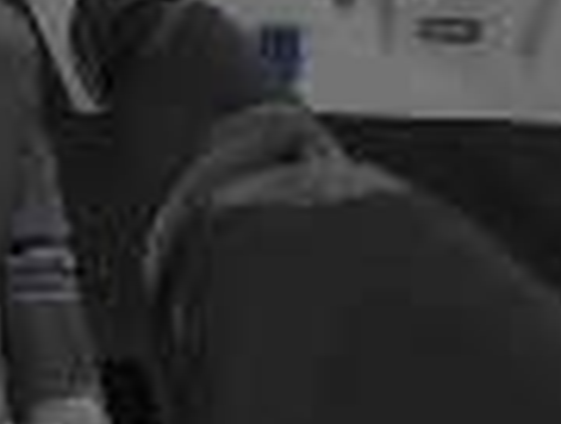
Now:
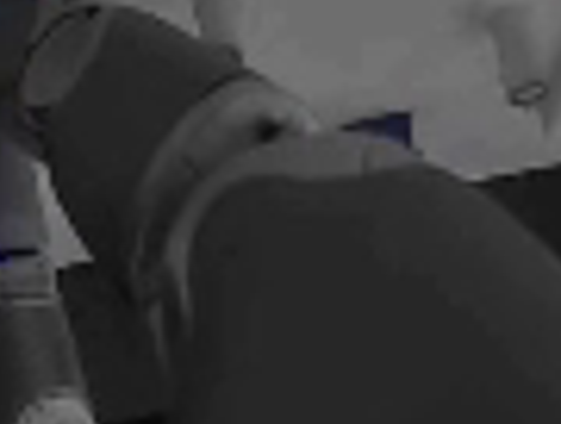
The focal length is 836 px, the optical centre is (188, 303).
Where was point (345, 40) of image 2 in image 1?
out of view
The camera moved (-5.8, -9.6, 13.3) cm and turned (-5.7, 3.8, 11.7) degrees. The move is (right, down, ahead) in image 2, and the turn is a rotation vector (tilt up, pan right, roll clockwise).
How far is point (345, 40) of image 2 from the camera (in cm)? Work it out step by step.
Same point in image 1: out of view, so can't triangulate
Depth by eye ≈ 17.7 cm
